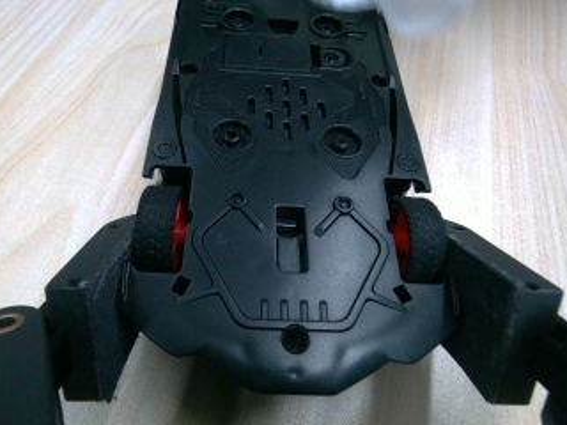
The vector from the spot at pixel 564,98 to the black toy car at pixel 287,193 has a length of 13.5 centimeters.
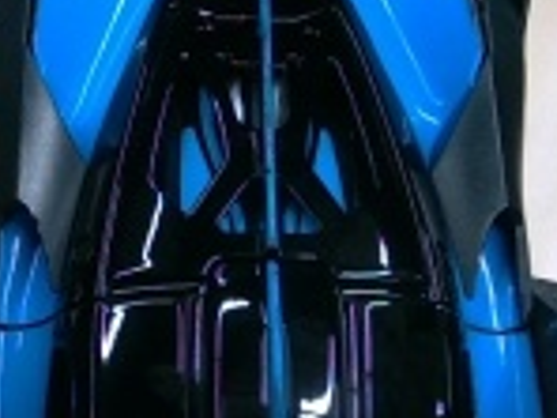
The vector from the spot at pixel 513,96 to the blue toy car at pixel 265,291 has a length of 3.4 centimeters.
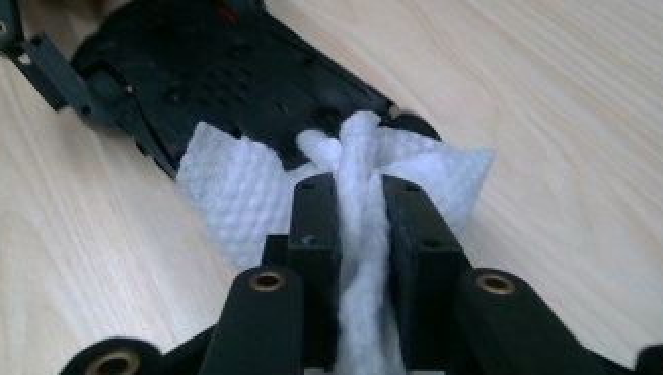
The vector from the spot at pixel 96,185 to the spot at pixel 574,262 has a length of 17.3 centimeters.
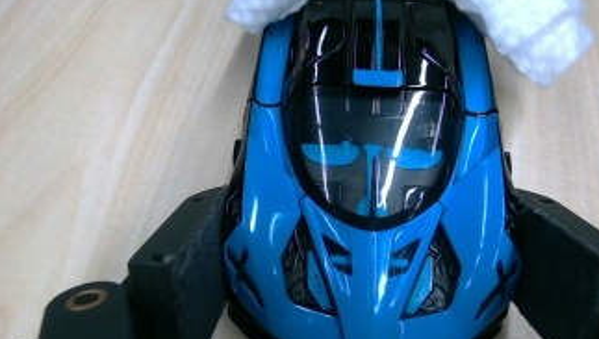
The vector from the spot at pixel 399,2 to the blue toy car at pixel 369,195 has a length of 4.4 centimeters.
